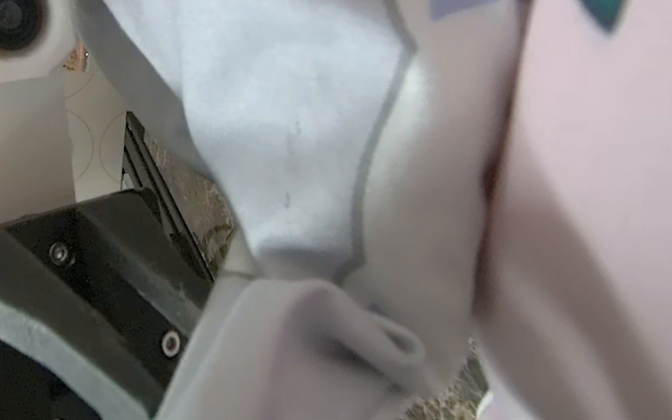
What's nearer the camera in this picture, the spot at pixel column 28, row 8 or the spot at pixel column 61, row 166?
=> the spot at pixel column 28, row 8
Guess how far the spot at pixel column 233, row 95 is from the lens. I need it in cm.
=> 10.4 centimetres
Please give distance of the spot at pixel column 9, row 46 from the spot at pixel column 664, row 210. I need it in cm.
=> 14.5 centimetres
